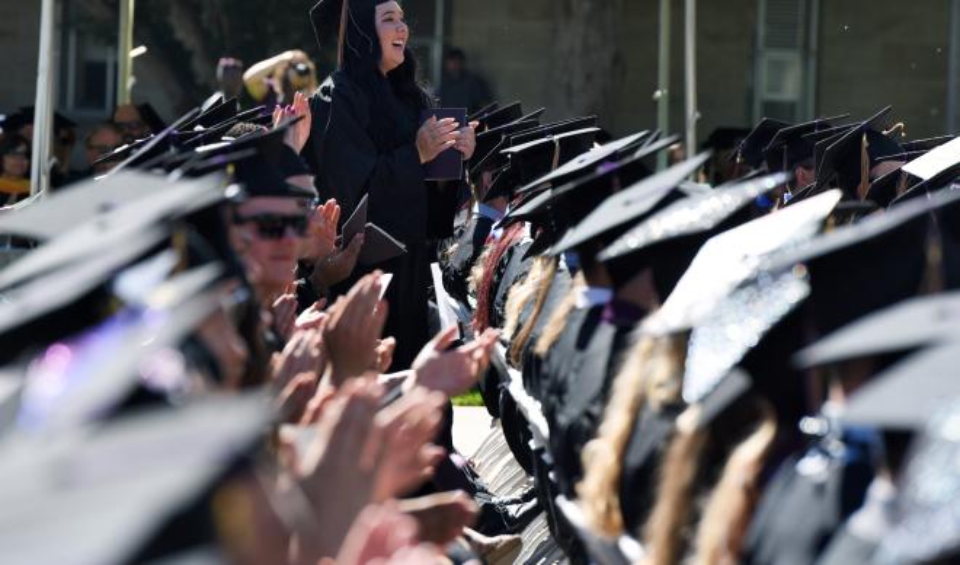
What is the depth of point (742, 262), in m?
6.961
